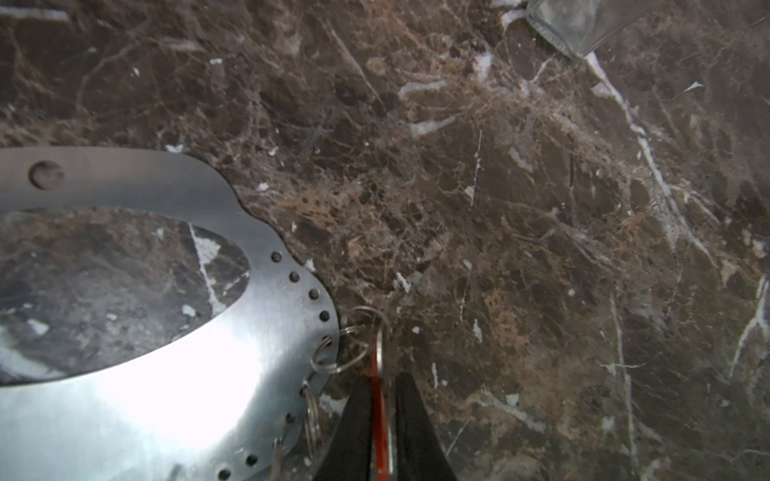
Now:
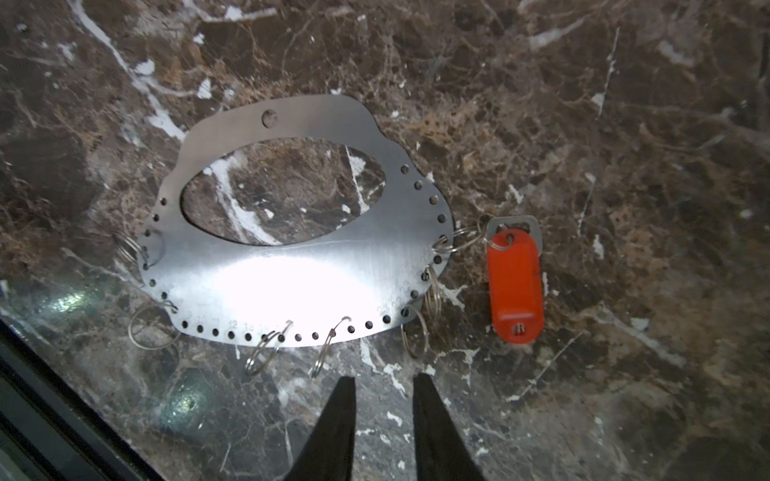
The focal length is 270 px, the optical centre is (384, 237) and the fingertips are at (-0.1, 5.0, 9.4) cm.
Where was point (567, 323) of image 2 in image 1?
[456, 413]
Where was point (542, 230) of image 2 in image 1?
[429, 320]
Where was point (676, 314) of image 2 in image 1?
[537, 384]
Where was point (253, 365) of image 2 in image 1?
out of view
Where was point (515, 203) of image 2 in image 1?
[403, 291]
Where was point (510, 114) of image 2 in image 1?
[395, 198]
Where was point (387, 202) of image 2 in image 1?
[251, 300]
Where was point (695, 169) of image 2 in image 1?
[539, 256]
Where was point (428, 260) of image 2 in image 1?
[308, 372]
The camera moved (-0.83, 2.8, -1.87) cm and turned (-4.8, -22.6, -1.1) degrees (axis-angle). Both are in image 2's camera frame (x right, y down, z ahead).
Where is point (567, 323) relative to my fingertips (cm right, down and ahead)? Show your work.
Same point in image 1: (456, 413)
Lens distortion: small
Corrected for the turn = (456, 413) rotated by (4.8, 22.6, 1.1) degrees = (579, 417)
Parallax in y = 417 - 323 = 94 px
Pixels from centre = 417 - 237 = 180 px
Depth = (focal length · move down - pixels from centre · move ahead) / parallax = (270 · 2.8 - 180 · (-1.87)) / 94 = (756 - (-336.6)) / 94 = 1092.6 / 94 = 11.6 cm
Right of the camera ≈ 7.9 cm
Down from the camera ≈ 3.5 cm
From the fingertips = (right, down, depth) - fingertips = (7.9, 3.5, 11.6) - (-0.1, 5.0, 9.4) = (8.0, -1.5, 2.2) cm
Between the fingers? no
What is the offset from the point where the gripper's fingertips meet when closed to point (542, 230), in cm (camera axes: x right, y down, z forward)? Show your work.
Same point in image 1: (429, 320)
Lens distortion: small
Corrected for the turn = (429, 320) rotated by (4.8, 22.6, 1.1) degrees = (549, 309)
Parallax in y = 309 - 230 = 79 px
Pixels from centre = 309 - 237 = 72 px
Depth = (focal length · move down - pixels from centre · move ahead) / parallax = (270 · 2.8 - 72 · (-1.87)) / 79 = (756 - (-134.64)) / 79 = 890.64 / 79 = 11.3 cm
Right of the camera = (x - centre x) · depth / focal length = (542 - 384) · 11.3 / 270 = 6.6 cm
Down from the camera = (y - centre y) · depth / focal length = (230 - 237) · 11.3 / 270 = -0.3 cm
From the fingertips = (right, down, depth) - fingertips = (6.6, -0.3, 11.3) - (-0.1, 5.0, 9.4) = (6.7, -5.3, 1.9) cm
Between the fingers? no
